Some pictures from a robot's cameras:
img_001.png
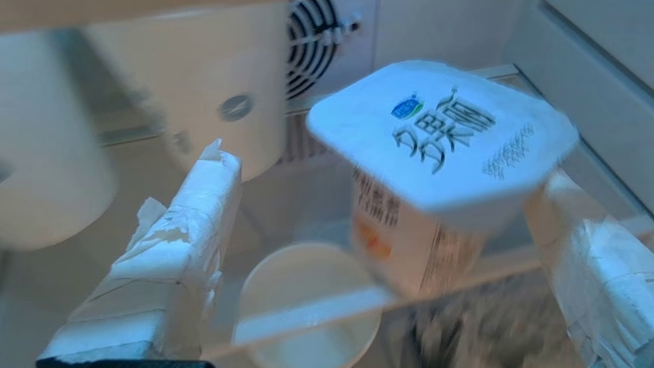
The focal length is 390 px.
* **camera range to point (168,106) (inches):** 5.9
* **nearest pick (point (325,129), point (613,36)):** point (325,129)
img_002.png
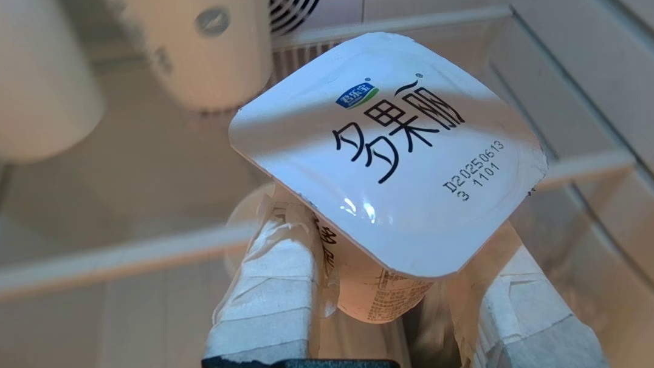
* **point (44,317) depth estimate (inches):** 9.1
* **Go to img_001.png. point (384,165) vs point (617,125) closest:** point (384,165)
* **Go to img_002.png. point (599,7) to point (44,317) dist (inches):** 12.8
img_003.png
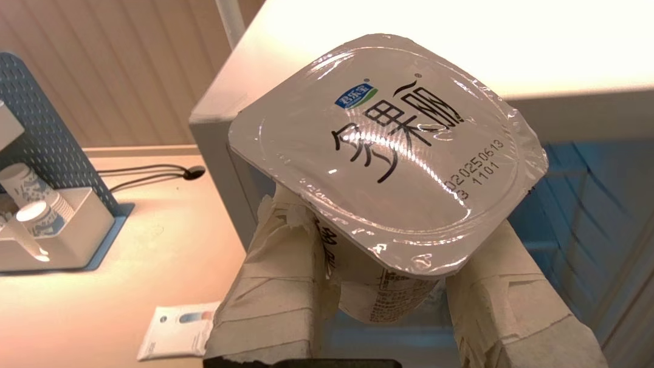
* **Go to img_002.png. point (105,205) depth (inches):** 12.0
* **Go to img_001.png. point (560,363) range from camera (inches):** 6.0
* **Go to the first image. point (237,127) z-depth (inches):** 6.5
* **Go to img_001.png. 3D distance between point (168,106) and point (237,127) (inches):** 1.1
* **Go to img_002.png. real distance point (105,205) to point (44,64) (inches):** 6.7
